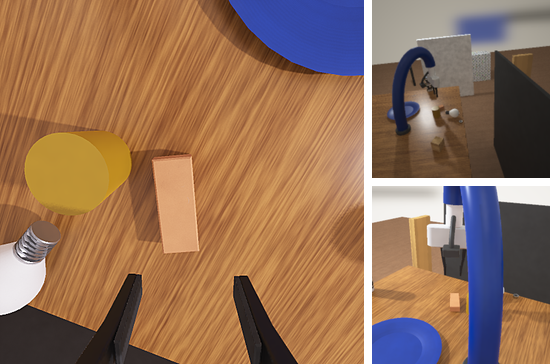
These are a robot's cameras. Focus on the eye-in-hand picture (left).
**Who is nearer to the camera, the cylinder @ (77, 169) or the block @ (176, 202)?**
The cylinder, I think.

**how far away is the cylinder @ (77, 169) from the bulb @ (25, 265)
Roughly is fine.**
About 4 inches, straight-line.

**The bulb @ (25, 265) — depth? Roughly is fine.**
7 inches, roughly.

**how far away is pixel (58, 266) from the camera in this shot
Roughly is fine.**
I'd say 9 inches.

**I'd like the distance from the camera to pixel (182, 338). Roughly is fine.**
Estimated at 10 inches.

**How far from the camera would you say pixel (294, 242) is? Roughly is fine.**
Looks like 9 inches.

